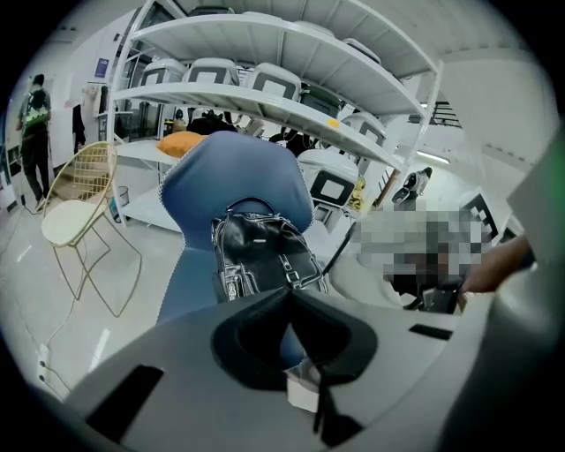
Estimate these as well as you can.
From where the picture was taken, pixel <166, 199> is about 28.6 cm away.
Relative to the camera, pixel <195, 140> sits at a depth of 49.0 cm.
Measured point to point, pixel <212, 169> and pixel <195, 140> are 34.9 cm apart.
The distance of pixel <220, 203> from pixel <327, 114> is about 89.3 cm.
